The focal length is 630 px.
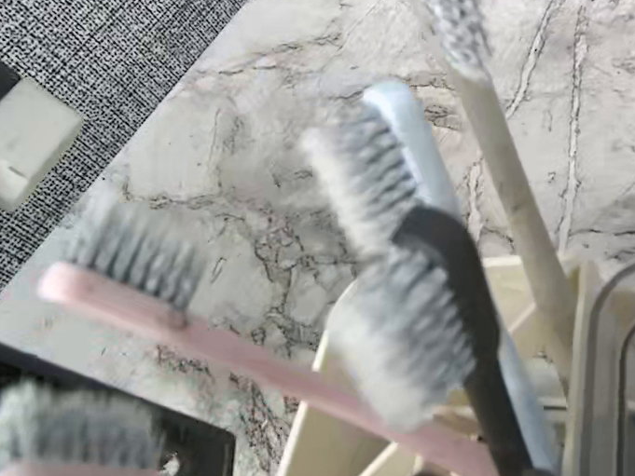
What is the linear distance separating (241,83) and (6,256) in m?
0.226

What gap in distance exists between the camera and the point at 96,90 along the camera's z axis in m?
0.598

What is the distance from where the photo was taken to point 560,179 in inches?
11.83

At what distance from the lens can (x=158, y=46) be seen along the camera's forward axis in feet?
2.007

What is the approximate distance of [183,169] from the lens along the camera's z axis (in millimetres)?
523

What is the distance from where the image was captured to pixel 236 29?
0.622 metres

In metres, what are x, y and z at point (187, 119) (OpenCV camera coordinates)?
(-0.102, -0.096, 0.565)

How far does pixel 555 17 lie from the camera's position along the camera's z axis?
1.217 feet

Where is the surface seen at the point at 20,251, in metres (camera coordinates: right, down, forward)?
(-0.229, 0.004, 0.597)

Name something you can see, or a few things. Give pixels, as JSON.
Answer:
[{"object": "toothbrush holder", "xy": [294, 473]}]

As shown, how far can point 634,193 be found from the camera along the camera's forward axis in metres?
0.270

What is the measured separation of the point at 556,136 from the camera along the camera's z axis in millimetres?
317
